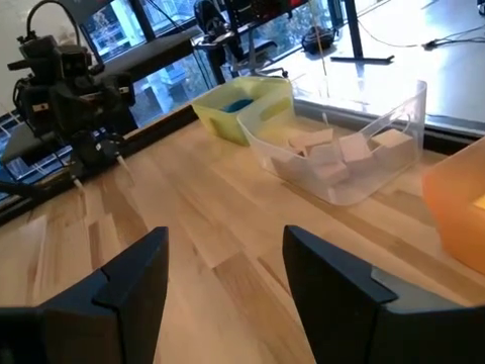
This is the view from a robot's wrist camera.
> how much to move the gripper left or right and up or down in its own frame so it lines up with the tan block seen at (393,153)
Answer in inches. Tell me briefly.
Move 7.6 inches right and 1.4 inches down.
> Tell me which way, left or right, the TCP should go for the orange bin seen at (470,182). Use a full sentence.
The side of the gripper that the orange bin seen at (470,182) is on is the right.
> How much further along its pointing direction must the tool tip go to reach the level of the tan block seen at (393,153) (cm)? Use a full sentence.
Counting only the direction the gripper points, the tan block seen at (393,153) is ahead of the jaw tips by 23.4 centimetres.
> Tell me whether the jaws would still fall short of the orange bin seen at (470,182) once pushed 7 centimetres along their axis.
Yep
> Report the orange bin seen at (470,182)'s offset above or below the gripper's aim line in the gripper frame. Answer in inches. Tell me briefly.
Move 1.5 inches down.
